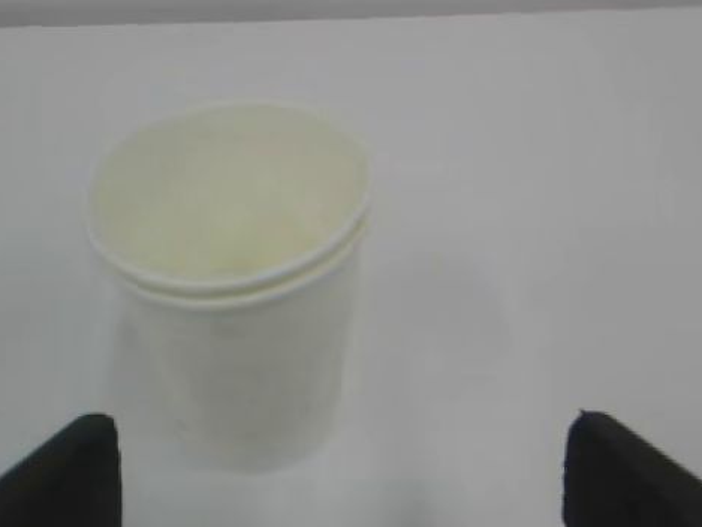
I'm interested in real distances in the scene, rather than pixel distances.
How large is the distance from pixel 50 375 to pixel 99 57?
231 mm

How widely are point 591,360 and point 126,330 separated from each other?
0.529 ft

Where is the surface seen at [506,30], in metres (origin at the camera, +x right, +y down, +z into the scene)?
(0.094, -0.140, 0.452)

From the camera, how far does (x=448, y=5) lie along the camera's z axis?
1.530 feet

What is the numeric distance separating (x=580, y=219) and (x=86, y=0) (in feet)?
1.04

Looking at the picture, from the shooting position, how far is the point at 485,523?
20.8 centimetres

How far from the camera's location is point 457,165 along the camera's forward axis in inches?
13.47

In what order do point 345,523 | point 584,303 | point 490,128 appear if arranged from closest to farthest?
1. point 345,523
2. point 584,303
3. point 490,128

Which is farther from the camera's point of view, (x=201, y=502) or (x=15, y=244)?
(x=15, y=244)

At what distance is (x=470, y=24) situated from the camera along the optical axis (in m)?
0.46

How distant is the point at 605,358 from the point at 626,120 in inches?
6.55

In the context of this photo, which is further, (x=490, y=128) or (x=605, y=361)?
(x=490, y=128)

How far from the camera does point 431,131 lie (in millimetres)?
365

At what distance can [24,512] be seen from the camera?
0.266 feet

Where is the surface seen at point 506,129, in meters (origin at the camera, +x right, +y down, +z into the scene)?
(0.076, -0.066, 0.367)

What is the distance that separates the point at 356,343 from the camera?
25.7 centimetres

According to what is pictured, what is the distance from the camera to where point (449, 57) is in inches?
16.69
